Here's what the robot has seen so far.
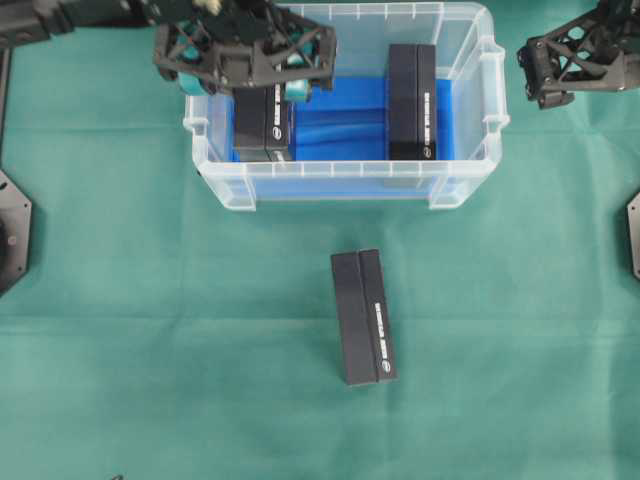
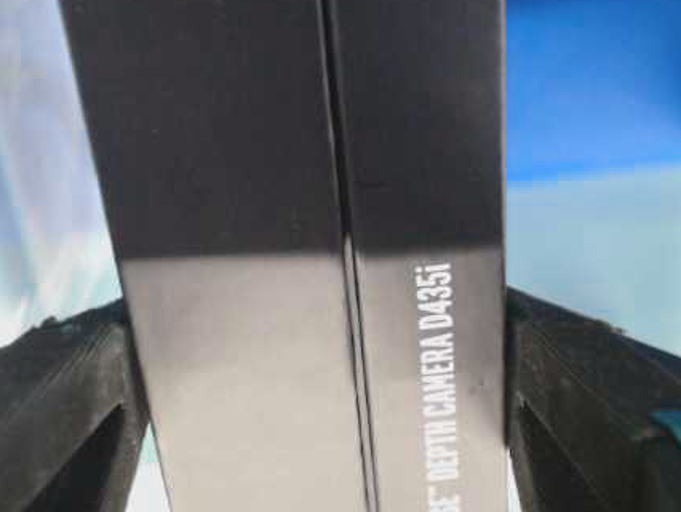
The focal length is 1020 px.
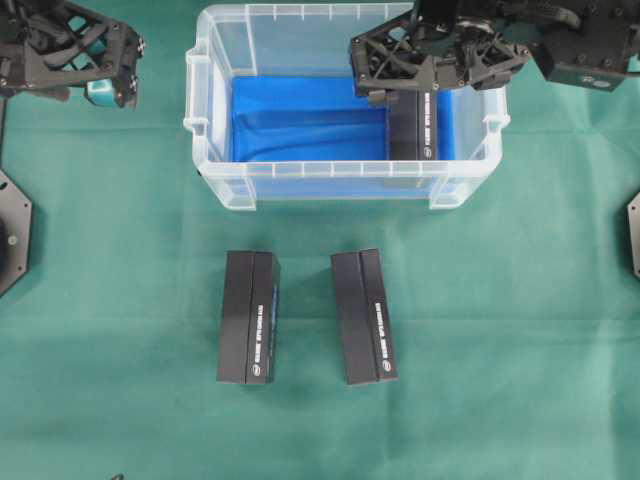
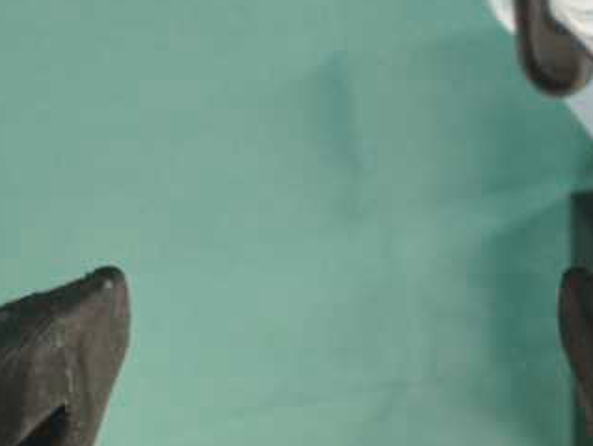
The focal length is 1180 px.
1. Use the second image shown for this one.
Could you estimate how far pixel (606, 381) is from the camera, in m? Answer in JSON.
{"estimate_m": 0.116}
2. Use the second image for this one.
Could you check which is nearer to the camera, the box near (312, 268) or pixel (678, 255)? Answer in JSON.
{"estimate": "box near (312, 268)"}
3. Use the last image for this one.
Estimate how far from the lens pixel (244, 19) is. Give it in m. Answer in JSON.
{"estimate_m": 0.390}
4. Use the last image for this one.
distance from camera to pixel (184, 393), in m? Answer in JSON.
{"estimate_m": 0.449}
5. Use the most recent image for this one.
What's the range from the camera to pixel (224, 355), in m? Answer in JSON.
{"estimate_m": 0.444}
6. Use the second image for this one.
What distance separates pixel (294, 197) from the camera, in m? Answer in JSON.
{"estimate_m": 0.133}
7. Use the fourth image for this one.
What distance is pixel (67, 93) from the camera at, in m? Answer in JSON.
{"estimate_m": 0.394}
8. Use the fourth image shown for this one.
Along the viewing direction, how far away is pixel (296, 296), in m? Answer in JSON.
{"estimate_m": 0.436}
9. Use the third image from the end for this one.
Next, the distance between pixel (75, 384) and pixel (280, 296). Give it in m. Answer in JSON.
{"estimate_m": 0.030}
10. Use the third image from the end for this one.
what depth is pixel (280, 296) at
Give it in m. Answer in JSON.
{"estimate_m": 0.138}
